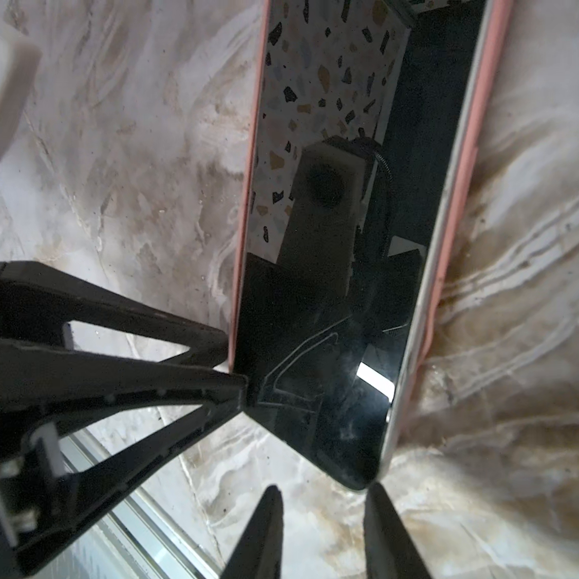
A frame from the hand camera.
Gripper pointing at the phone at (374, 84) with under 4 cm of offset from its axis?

no

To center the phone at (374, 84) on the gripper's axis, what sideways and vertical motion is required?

1.4 cm to the right; 9.5 cm up

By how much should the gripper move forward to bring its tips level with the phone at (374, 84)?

~4.4 cm

